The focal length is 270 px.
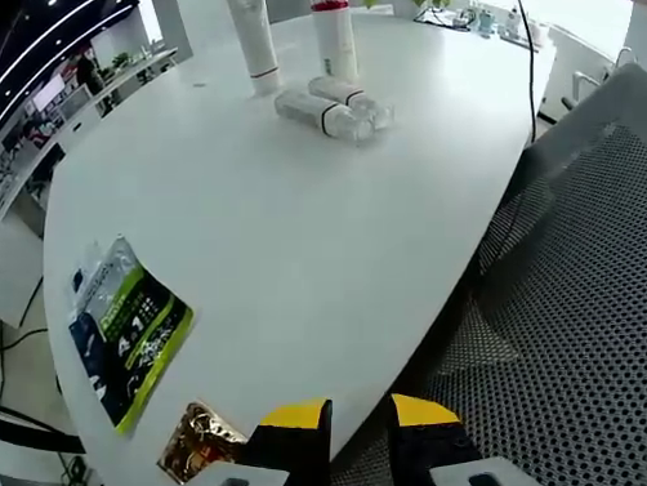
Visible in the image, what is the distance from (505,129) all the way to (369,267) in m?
0.245

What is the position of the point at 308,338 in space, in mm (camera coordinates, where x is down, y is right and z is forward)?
(53, -9, 147)

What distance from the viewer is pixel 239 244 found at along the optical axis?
19.4cm

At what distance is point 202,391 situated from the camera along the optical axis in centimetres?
13.6

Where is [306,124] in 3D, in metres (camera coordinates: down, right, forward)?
(-0.127, -0.021, 0.273)

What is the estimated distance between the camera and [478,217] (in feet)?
0.580

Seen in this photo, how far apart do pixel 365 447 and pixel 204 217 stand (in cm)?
20.7

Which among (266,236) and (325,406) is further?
(266,236)

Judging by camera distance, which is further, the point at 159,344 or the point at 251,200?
the point at 251,200

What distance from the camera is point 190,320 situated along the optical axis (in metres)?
0.164

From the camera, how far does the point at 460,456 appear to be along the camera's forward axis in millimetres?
52

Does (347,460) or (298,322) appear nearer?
(347,460)

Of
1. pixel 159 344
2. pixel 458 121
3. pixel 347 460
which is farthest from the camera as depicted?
pixel 458 121

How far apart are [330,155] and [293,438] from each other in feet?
0.716

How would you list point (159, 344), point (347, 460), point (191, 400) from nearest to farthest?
1. point (347, 460)
2. point (191, 400)
3. point (159, 344)

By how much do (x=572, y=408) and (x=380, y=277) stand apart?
0.427 ft

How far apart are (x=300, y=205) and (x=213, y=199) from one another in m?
0.086

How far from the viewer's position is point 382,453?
10.6 cm

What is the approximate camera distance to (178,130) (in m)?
0.343

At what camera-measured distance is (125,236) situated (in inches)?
9.06

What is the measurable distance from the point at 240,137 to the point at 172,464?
12.18 inches

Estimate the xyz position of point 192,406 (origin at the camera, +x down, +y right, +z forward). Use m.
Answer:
(0.096, -0.084, 0.131)

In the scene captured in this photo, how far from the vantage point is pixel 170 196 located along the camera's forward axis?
0.247 m
